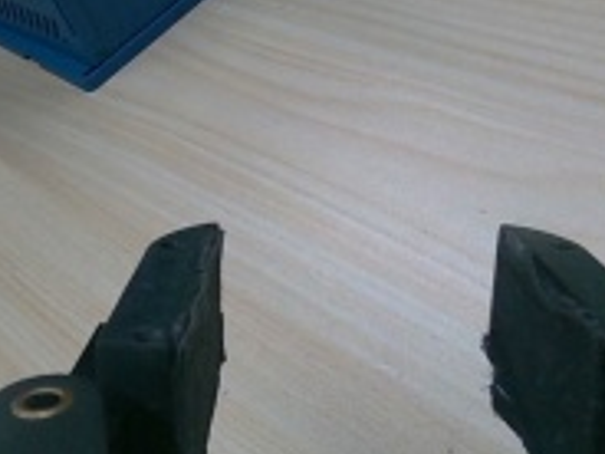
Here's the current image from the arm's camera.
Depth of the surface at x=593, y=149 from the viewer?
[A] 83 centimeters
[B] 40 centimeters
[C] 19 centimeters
[C] 19 centimeters
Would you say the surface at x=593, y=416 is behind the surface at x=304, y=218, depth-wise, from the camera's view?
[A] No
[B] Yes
[A] No
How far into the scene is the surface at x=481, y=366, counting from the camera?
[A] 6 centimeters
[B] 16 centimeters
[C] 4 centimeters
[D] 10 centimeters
[B] 16 centimeters
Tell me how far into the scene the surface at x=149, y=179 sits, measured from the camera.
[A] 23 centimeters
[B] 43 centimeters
[A] 23 centimeters
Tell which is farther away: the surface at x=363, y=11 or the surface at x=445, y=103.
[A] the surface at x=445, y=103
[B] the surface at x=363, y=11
[B] the surface at x=363, y=11
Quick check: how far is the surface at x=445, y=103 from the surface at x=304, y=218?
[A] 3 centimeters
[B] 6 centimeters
[B] 6 centimeters
